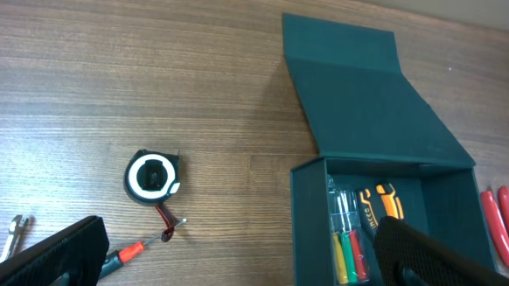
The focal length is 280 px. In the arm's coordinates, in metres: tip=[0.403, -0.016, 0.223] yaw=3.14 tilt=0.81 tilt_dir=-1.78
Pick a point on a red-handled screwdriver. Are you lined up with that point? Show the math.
Red-handled screwdriver: at (116, 259)
Where the gripper would land if lowered straight down: (195, 226)
Offset right in the image ≈ -0.074 m
Offset up in the image ≈ -0.032 m
Image right, in the arm's axes = (cos(yaw), sin(yaw)) = (cos(3.14), sin(3.14)) = (-1.000, 0.002)
Image up, in the arm's axes = (-sin(yaw), cos(yaw)) = (-0.002, -1.000)
Move = offset right × image right + offset up × image up = -0.074 × (-1.000, 0.002) + (-0.032) × (-0.002, -1.000) = (0.074, 0.032) m
New position = tip + move = (0.403, -0.016) + (0.074, 0.032) = (0.477, 0.016) m
Distance to move = √(0.074² + 0.032²) = 0.081 m
Lined up (within 0.02 m)? 0.081 ≥ 0.02, so no
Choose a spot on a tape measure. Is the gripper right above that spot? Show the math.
Tape measure: at (151, 184)
Where the gripper would land if lowered straight down: (195, 226)
Offset right in the image ≈ -0.047 m
Offset up in the image ≈ 0.040 m
Image right, in the arm's axes = (cos(yaw), sin(yaw)) = (cos(3.14), sin(3.14)) = (-1.000, 0.002)
Image up, in the arm's axes = (-sin(yaw), cos(yaw)) = (-0.002, -1.000)
Move = offset right × image right + offset up × image up = -0.047 × (-1.000, 0.002) + 0.040 × (-0.002, -1.000) = (0.047, -0.040) m
New position = tip + move = (0.403, -0.016) + (0.047, -0.040) = (0.450, -0.056) m
Distance to move = √(0.047² + (-0.040)²) = 0.062 m
Lined up (within 0.02 m)? 0.062 ≥ 0.02, so no
